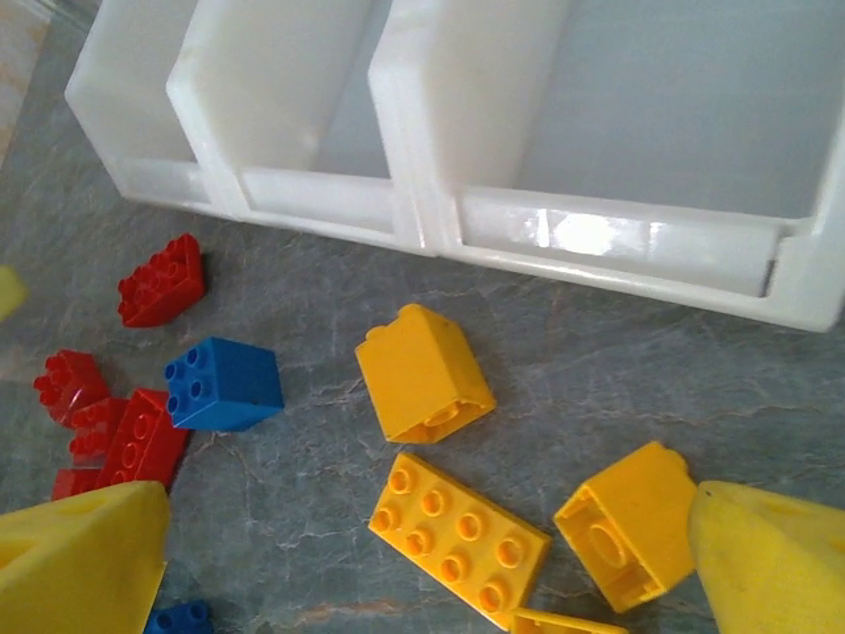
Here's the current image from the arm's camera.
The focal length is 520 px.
[request] Would the blue lego at pixel <225, 386> be left of centre in a horizontally flipped copy of this image?
[reply] no
[request] Reading the image from its right edge, does the blue lego at pixel <225, 386> come later than the yellow toy brick at pixel <424, 379>?
[reply] yes
